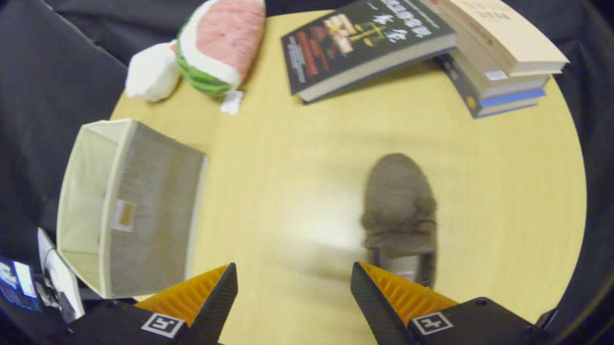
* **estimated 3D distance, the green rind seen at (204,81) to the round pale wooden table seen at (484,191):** 464 millimetres
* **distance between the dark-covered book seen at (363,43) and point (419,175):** 224 millimetres
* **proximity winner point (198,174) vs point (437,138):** point (437,138)
